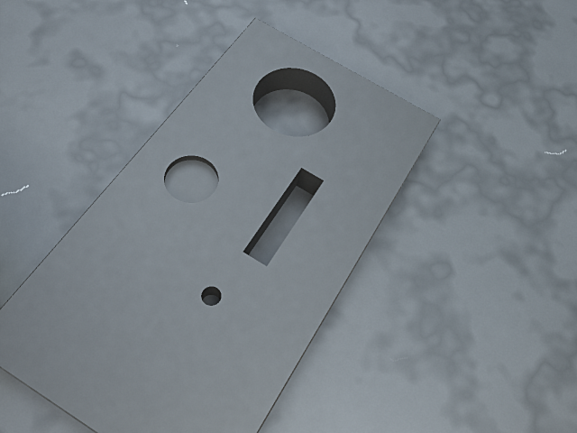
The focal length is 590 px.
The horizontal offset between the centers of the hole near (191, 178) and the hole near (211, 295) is 2.0 inches.
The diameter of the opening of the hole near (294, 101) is 1.5 inches.
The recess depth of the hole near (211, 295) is 0.4 inches.
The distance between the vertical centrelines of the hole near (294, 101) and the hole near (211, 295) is 3.9 inches.
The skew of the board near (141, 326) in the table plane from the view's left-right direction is 59°.
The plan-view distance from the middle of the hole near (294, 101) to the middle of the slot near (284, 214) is 2.3 inches.
